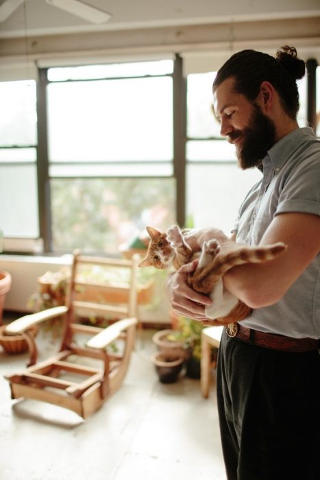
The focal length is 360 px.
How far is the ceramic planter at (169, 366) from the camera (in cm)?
279.5
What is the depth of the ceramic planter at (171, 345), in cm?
293.6
